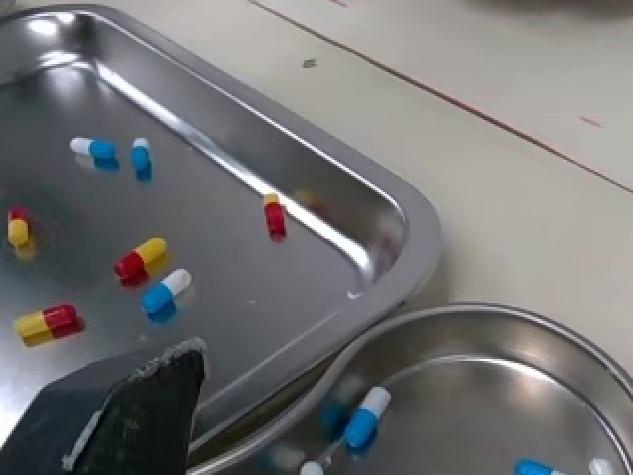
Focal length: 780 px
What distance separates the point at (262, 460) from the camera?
Around 22.3 cm.
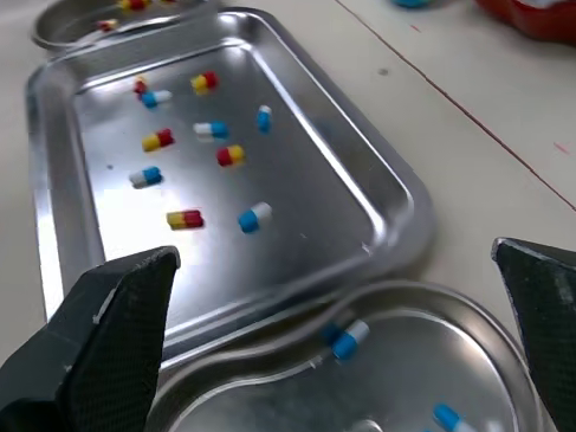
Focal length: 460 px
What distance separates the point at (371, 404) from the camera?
Around 20.6 cm.
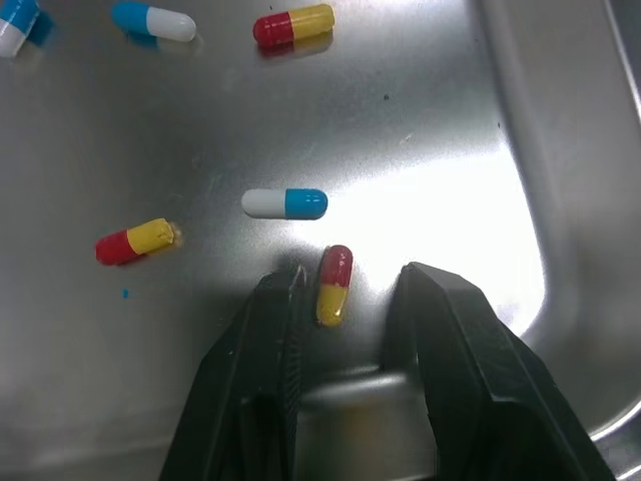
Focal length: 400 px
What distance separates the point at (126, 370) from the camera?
Around 10.0 cm.
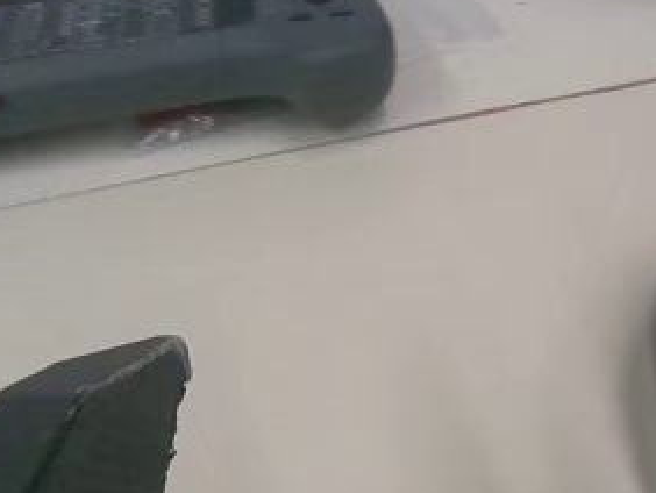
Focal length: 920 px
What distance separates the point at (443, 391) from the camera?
Around 21.8 cm.
